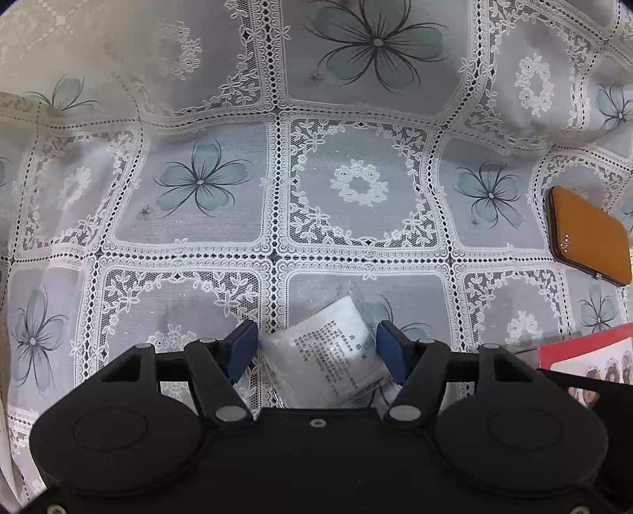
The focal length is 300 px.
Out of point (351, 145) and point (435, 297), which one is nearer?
point (435, 297)

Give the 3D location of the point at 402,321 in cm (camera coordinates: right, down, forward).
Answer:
(5.2, 4.0, 17.8)

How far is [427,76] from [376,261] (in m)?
0.12

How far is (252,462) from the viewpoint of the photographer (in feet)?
0.15

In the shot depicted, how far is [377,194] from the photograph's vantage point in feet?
0.69

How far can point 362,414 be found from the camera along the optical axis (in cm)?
6.1

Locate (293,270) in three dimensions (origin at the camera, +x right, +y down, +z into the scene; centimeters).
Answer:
(-1.6, 0.7, 18.1)

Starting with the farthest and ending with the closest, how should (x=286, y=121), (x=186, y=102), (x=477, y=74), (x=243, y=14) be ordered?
(x=286, y=121), (x=186, y=102), (x=477, y=74), (x=243, y=14)

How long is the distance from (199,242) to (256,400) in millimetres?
103

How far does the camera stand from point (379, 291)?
185mm

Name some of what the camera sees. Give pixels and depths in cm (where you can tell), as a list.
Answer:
- lace cloth (356, 185)
- white pouch (328, 351): 16.5 cm

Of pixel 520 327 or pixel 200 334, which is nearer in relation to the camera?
pixel 200 334

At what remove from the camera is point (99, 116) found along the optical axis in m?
0.17

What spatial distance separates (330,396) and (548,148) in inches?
10.42

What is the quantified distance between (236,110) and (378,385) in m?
0.20

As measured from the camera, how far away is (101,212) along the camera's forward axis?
0.574ft

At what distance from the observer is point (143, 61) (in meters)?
0.13

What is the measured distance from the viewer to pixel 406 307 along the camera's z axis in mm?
181
